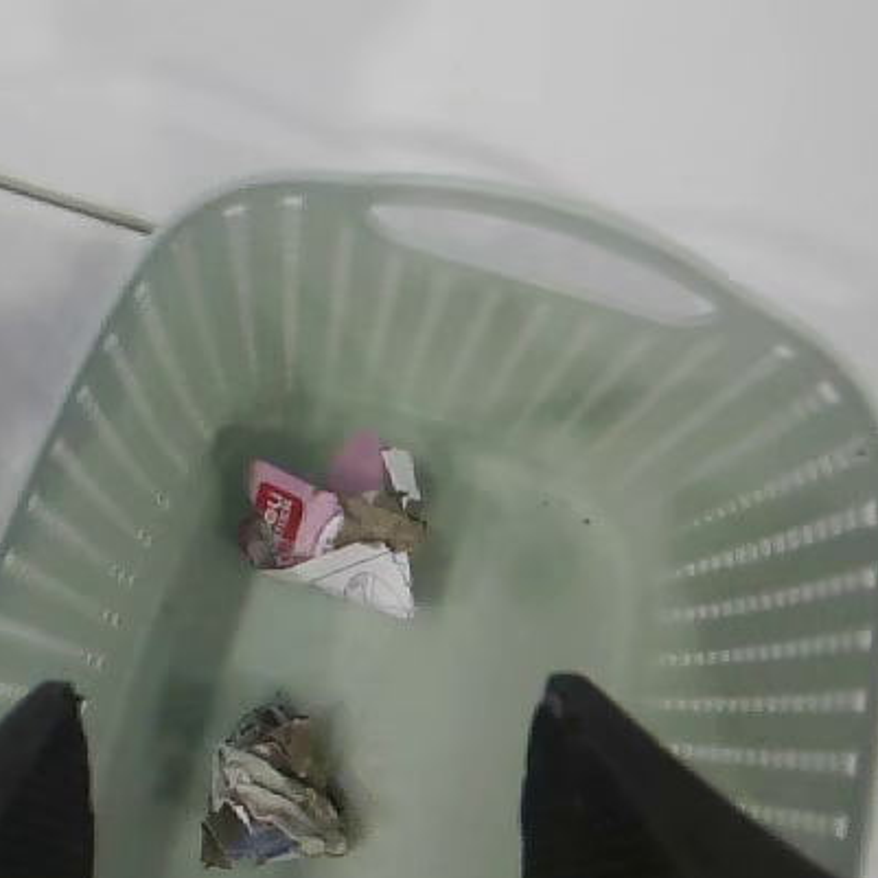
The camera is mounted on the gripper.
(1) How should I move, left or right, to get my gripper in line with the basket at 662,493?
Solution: right
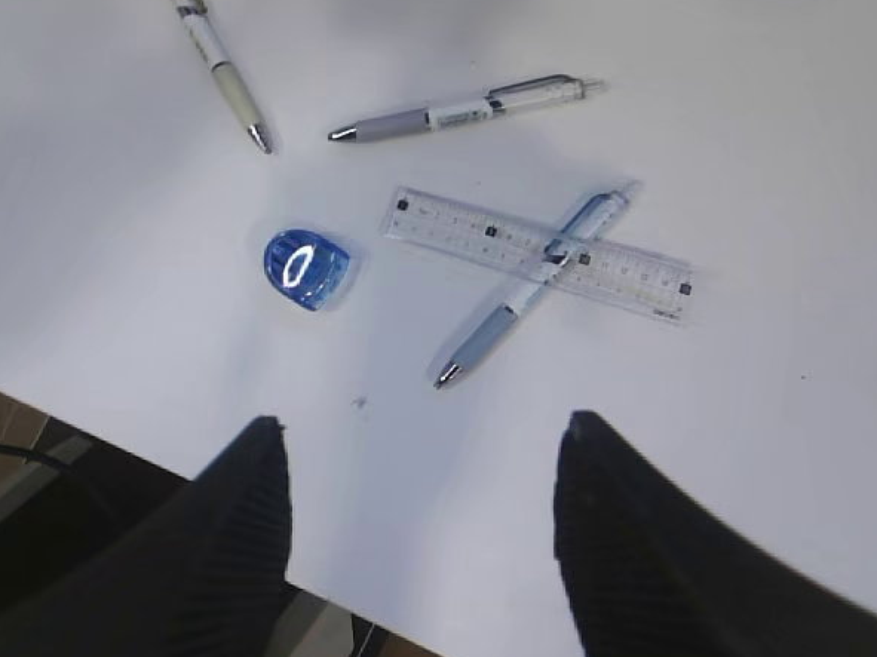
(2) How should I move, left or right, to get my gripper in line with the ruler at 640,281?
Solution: right
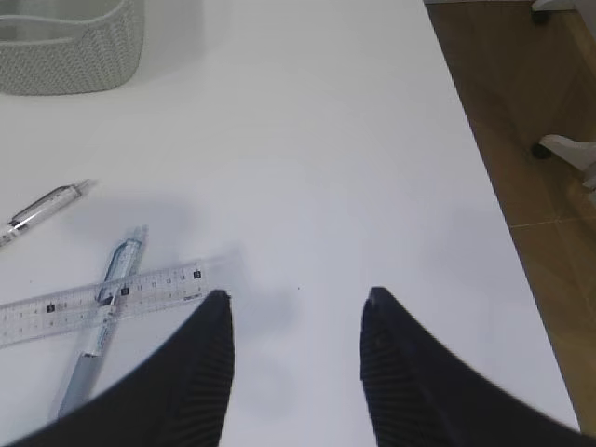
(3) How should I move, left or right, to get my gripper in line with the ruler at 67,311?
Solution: left
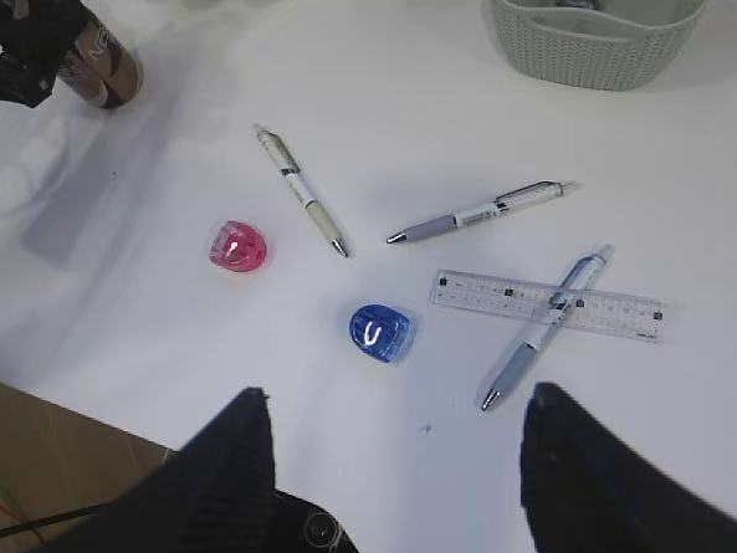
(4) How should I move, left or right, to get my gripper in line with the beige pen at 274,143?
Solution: left
